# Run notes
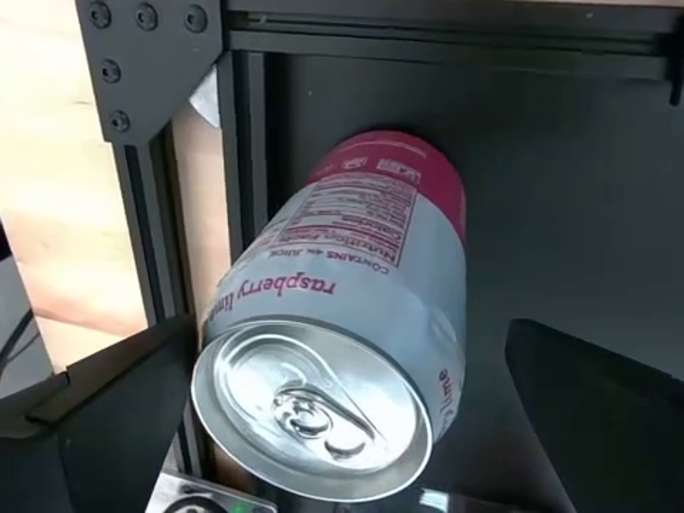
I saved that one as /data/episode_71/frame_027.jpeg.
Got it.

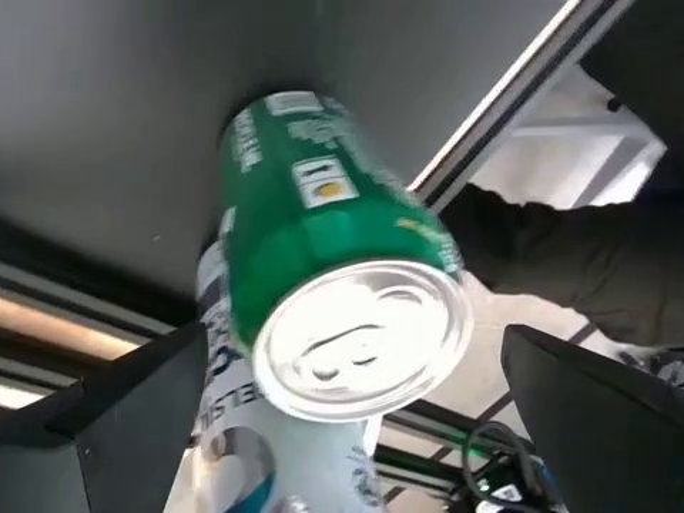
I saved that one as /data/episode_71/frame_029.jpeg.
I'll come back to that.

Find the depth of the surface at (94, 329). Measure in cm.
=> 22.7
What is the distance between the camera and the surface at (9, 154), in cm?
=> 18.3
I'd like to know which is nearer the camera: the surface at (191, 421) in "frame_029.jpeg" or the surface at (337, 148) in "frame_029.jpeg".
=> surface at (191, 421) in "frame_029.jpeg"
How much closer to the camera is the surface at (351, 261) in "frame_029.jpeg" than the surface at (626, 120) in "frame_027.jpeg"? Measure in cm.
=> 6.8
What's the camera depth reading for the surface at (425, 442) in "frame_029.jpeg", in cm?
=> 36.4
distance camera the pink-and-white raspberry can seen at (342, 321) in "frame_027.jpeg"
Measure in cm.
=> 8.8
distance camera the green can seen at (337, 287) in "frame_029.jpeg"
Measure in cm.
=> 10.4
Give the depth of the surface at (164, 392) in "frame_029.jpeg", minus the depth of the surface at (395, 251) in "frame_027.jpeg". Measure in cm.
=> -2.6
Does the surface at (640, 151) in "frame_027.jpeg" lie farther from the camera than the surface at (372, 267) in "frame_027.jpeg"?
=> Yes
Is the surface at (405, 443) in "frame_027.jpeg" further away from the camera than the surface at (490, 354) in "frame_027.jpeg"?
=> No
